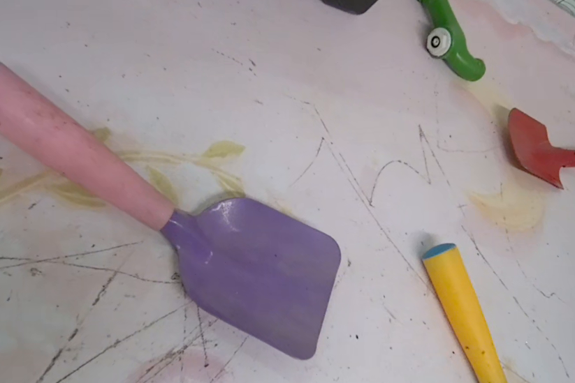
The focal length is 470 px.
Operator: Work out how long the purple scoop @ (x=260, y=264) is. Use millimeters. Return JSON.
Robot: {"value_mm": 99}
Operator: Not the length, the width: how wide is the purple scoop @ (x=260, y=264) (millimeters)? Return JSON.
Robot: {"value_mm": 67}
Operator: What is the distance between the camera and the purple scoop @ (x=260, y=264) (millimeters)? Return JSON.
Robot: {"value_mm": 267}
